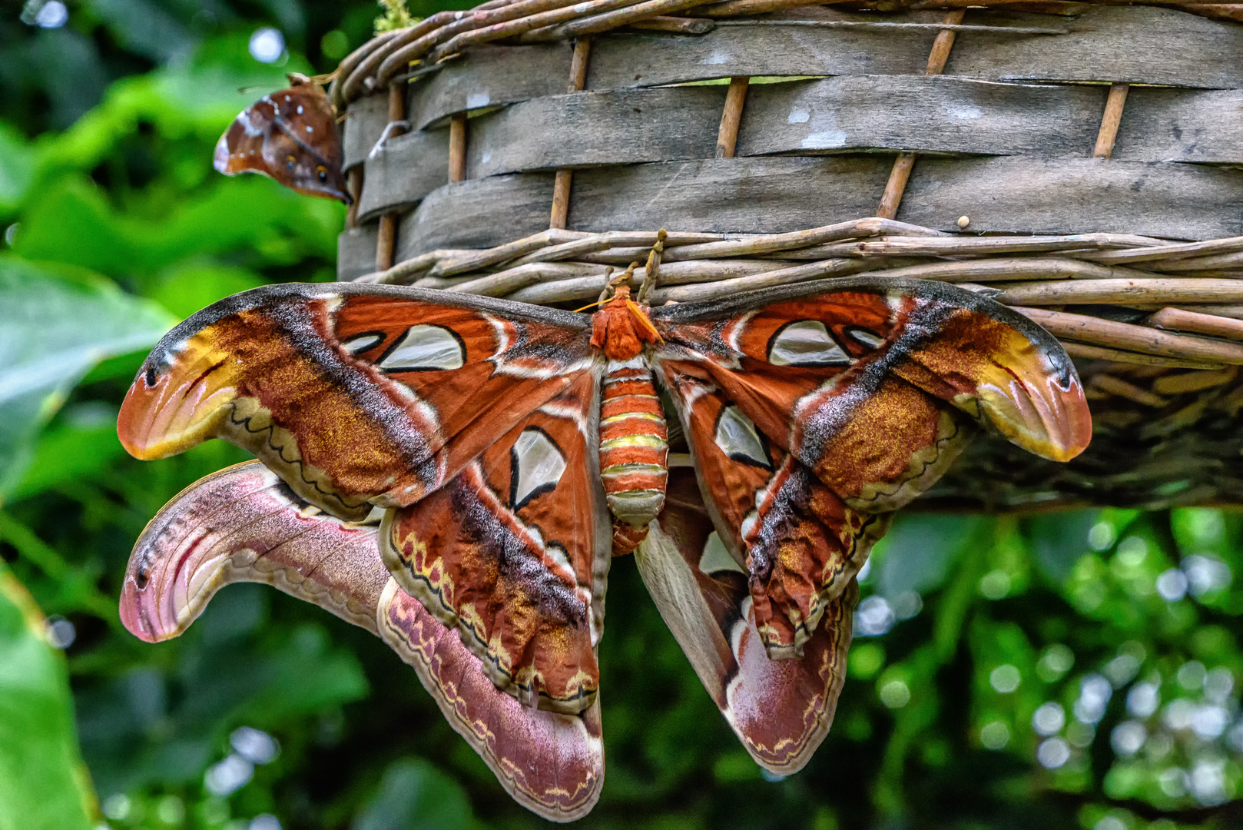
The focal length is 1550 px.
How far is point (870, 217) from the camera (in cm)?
35.0
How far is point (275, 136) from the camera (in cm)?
43.7
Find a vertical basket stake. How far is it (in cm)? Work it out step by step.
Position in the image: (909, 158)
Endpoints: (884, 218), (956, 9)
Size in the image = √((956 − 884)² + (218 − 9)²) = 221 px
True size ≈ 5.0 cm
Distance = focal length × true size / size in the image = 1550 × 5.0 / 221 = 35.1 cm
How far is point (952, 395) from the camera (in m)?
0.33
